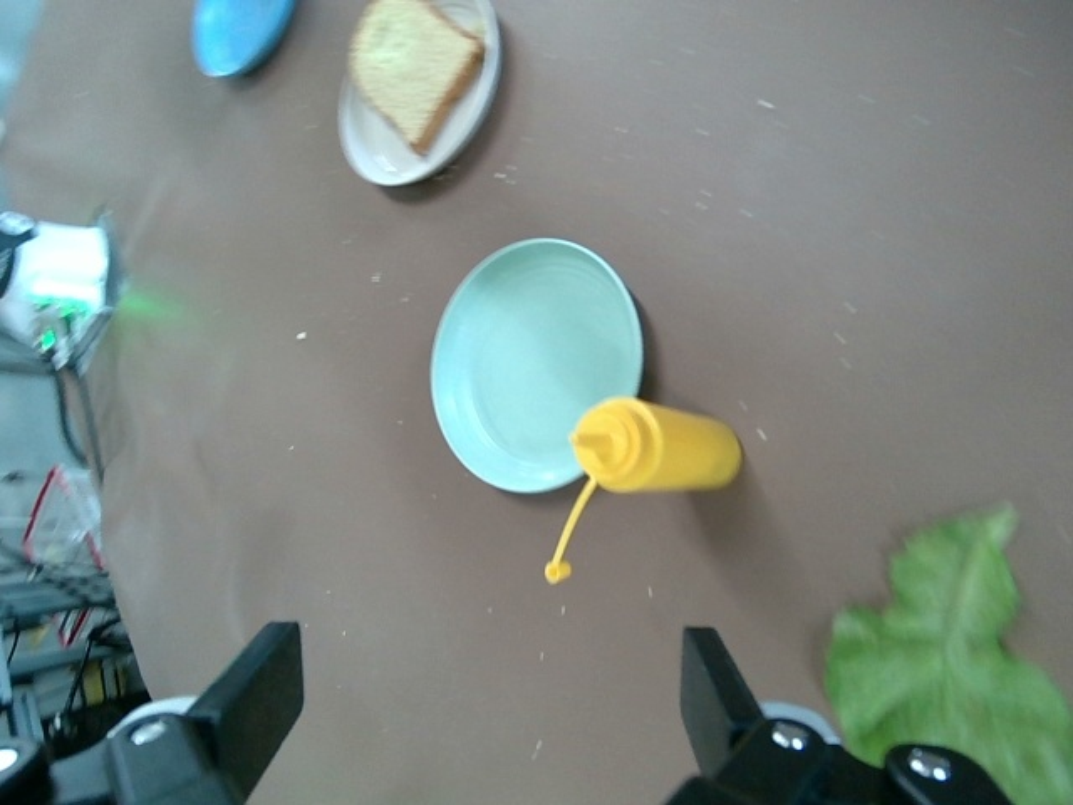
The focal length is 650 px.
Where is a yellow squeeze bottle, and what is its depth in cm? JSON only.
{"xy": [634, 445], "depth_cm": 31.4}
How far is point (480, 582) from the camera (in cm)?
54.7
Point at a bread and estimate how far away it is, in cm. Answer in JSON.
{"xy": [414, 59], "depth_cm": 60.9}
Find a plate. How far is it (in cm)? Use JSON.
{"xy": [539, 336], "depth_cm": 52.5}
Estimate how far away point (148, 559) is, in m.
0.87
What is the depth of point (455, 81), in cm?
58.7
